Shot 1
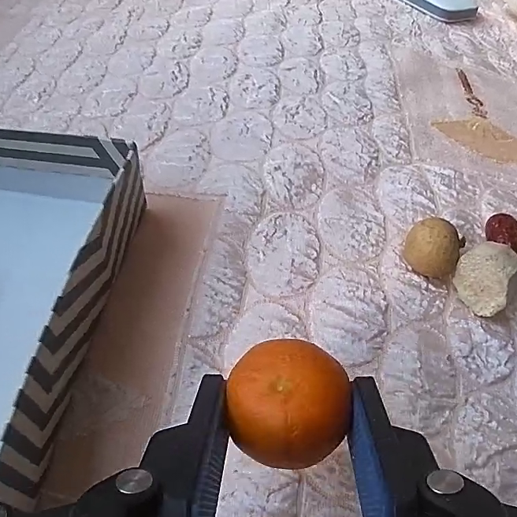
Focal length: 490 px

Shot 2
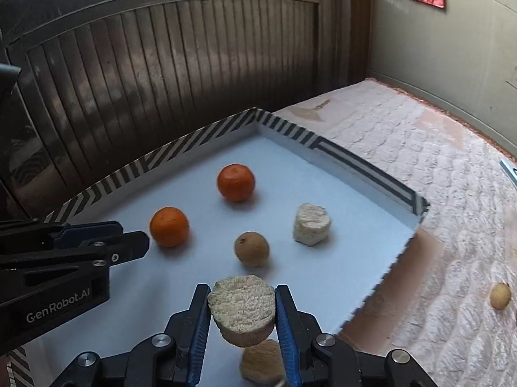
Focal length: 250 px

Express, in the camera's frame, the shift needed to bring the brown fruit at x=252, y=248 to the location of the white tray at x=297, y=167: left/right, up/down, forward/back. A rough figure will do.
5 cm right, 8 cm up, 8 cm forward

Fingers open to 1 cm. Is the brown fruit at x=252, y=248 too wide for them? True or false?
true

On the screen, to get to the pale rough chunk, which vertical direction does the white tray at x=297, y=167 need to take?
down

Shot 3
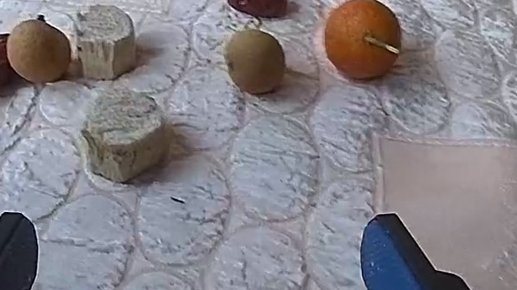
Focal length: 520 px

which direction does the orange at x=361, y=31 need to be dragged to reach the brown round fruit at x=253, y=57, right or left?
left

